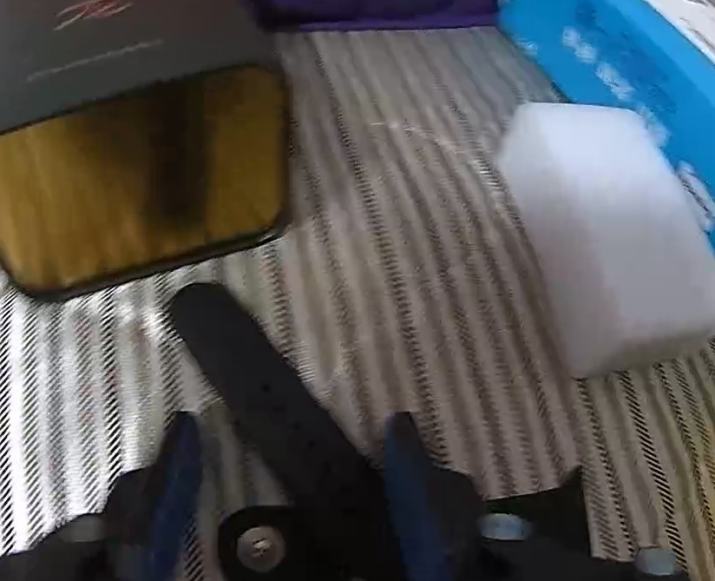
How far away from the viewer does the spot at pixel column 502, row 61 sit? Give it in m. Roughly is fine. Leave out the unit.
0.22
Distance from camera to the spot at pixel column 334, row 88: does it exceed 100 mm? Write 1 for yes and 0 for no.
1
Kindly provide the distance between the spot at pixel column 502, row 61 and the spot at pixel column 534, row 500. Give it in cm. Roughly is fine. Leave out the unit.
18
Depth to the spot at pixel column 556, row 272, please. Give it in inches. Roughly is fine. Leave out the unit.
6
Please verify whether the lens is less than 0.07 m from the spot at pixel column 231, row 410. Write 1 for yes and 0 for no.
0
